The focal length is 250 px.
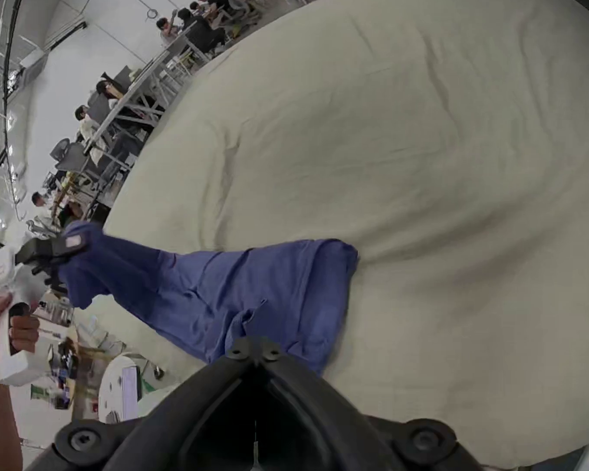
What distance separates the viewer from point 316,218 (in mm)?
315

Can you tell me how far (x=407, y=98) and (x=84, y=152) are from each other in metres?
2.633

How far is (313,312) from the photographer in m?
0.251

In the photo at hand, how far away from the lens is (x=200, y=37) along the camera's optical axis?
2.857 m

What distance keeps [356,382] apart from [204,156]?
1.889ft

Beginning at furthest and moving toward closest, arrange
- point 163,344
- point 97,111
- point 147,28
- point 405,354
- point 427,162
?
point 147,28 → point 97,111 → point 163,344 → point 427,162 → point 405,354

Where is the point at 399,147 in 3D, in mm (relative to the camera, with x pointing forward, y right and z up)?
(294, 141, 113)

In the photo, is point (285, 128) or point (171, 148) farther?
point (171, 148)

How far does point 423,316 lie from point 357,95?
358 millimetres

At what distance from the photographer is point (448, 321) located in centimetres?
18.8

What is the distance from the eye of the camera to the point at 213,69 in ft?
3.322

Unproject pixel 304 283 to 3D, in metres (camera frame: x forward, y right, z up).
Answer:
(0.257, 0.011, -0.051)

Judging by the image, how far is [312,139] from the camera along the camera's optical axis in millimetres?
385

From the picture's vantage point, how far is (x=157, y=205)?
60.4 cm

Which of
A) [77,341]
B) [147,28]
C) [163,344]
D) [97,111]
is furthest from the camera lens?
[147,28]

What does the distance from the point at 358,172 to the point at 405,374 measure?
0.239 m

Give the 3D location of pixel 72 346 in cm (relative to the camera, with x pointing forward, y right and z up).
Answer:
(94.1, -127.0, -68.1)

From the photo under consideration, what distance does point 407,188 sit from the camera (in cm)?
26.6

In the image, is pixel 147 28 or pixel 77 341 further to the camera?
pixel 147 28

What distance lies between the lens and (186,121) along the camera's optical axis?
2.641ft

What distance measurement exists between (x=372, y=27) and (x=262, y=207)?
54.8 cm

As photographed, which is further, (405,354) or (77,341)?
(77,341)

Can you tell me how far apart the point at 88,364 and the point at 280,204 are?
1519 mm
